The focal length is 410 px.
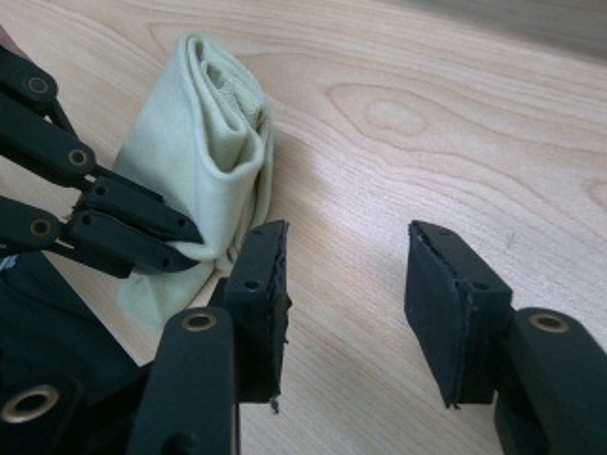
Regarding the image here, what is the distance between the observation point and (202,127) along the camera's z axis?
131 millimetres

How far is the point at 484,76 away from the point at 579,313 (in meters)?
0.08

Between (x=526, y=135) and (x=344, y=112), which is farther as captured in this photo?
(x=344, y=112)

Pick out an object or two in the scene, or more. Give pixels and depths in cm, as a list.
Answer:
- cloth [198,160]: 13.1 cm

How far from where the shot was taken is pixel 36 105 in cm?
12.3

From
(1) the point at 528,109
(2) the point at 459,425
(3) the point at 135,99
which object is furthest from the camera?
(3) the point at 135,99

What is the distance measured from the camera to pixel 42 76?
0.12 meters

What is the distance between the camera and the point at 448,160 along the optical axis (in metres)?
0.14

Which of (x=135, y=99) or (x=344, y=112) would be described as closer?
(x=344, y=112)

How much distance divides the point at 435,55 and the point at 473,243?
0.07m

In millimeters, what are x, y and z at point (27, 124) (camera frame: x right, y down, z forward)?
(-80, -30, 121)

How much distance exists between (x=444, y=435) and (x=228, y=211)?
91 mm

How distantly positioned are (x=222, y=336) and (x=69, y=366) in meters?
0.25

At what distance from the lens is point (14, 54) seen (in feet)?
0.39

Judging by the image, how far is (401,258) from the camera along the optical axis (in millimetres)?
132

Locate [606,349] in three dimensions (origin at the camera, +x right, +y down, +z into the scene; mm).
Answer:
(78, 32, 104)

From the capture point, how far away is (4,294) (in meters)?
0.30

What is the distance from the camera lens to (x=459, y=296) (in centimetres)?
6.7
